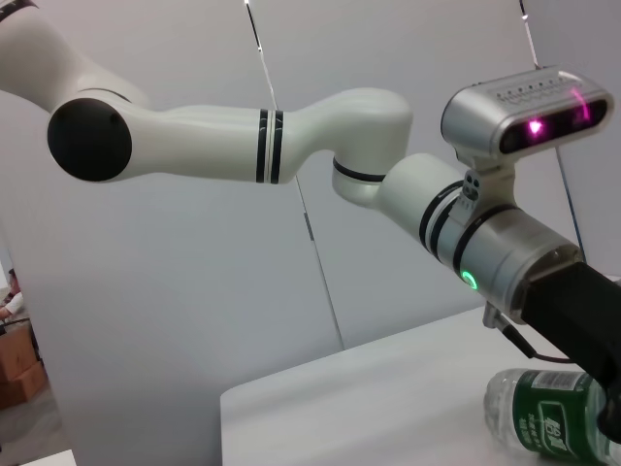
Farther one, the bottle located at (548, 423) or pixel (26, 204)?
Pixel (26, 204), I'd say.
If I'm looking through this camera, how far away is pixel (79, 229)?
About 0.827 m from the camera.
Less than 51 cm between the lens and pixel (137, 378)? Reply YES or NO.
NO.
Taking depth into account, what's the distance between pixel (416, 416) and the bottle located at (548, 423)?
I get 0.186 m.
